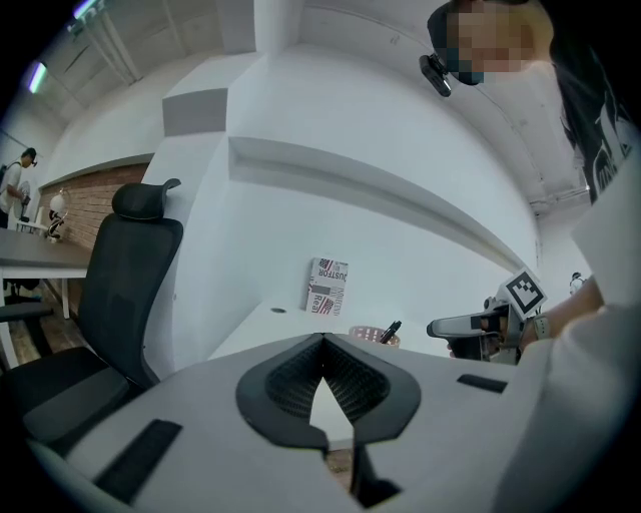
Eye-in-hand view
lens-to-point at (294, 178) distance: 74 cm
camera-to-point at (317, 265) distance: 70 cm
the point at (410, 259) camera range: 83 cm
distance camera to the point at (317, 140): 61 cm
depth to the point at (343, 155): 62 cm
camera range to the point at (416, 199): 83 cm
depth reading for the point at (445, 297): 87 cm
